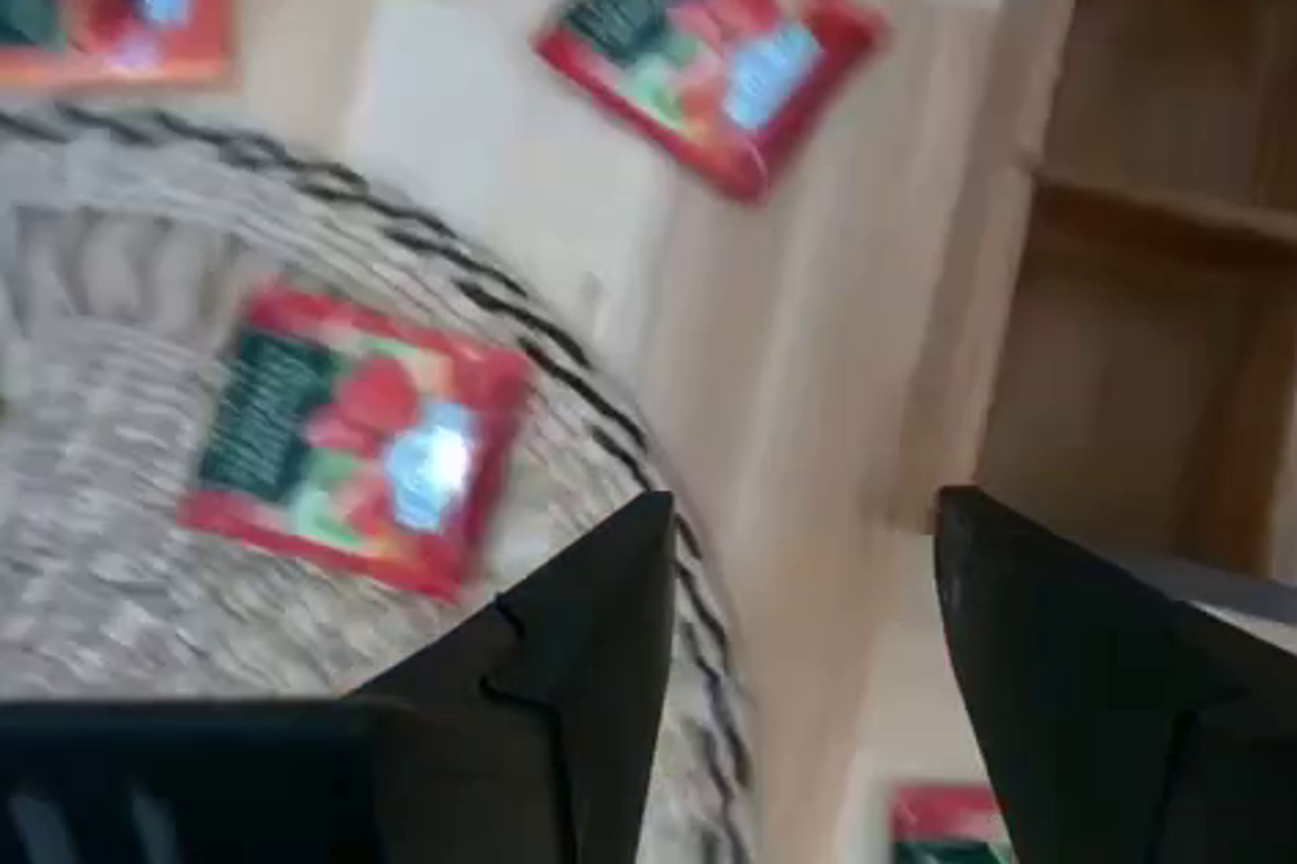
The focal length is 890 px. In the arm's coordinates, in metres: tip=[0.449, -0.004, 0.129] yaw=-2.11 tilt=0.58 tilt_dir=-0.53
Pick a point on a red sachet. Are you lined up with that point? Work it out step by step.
Red sachet: pixel (708, 39)
Spot straight below the gripper: (775, 563)
Gap right in the image ≈ -0.017 m
Gap up in the image ≈ 0.140 m
Image right, in the arm's axes = (cos(yaw), sin(yaw)) = (cos(-2.11), sin(-2.11)) = (-0.513, -0.858)
Image up, in the arm's axes = (-sin(yaw), cos(yaw)) = (0.858, -0.513)
Move = gap right × image right + gap up × image up = -0.017 × (-0.513, -0.858) + 0.140 × (0.858, -0.513) = (0.129, -0.057) m
New position = tip + move = (0.449, -0.004) + (0.129, -0.057) = (0.578, -0.061) m
Distance to move = √(0.129² + (-0.057)²) = 0.141 m
Lined up (within 0.02 m)? 0.141 ≥ 0.02, so no
